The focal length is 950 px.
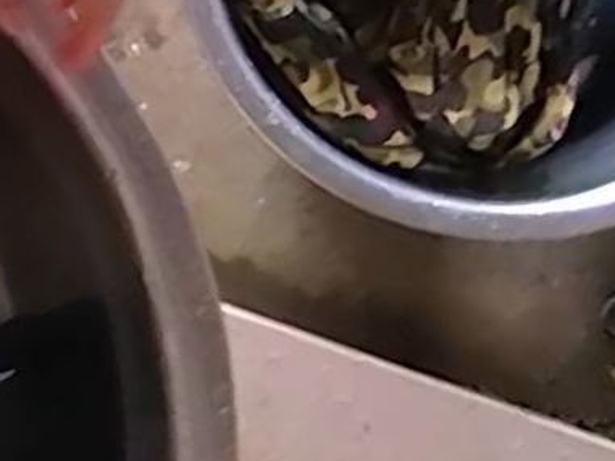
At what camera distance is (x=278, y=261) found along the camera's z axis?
3.508ft

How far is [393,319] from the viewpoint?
109.8 centimetres

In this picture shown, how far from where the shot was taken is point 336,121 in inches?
28.57

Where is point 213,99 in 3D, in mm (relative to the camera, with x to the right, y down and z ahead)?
(-102, -144, 1046)

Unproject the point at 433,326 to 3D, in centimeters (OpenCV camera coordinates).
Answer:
(12.3, 9.8, 111.1)

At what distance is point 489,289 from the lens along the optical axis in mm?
1118

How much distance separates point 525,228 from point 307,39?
194mm

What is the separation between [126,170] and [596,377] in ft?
2.64

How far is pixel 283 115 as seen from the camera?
659mm

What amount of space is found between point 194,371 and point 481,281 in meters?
0.68

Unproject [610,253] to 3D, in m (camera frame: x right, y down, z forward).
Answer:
(0.313, 0.018, 1.173)

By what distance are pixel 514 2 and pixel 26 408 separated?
16.13 inches

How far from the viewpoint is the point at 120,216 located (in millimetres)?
479

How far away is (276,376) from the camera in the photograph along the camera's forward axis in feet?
2.20

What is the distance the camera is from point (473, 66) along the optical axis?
68.8 centimetres

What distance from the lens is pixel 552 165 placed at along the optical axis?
79.0 cm

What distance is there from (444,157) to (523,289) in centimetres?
40.9
